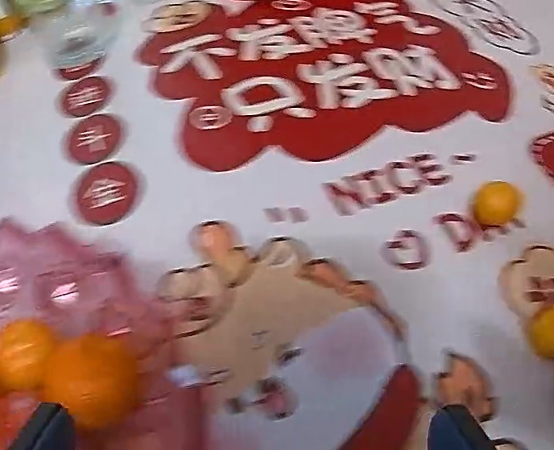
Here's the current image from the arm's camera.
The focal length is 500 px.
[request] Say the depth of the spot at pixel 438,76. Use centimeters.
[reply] around 43.3 centimeters
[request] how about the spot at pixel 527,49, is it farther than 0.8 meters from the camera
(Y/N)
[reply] N
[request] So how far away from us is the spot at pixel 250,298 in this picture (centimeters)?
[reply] around 29.8 centimeters
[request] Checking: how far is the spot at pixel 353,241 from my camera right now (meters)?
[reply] around 0.321 meters
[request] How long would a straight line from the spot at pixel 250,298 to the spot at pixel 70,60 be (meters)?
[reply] around 0.338 meters
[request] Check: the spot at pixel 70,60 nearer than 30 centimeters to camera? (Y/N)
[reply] N
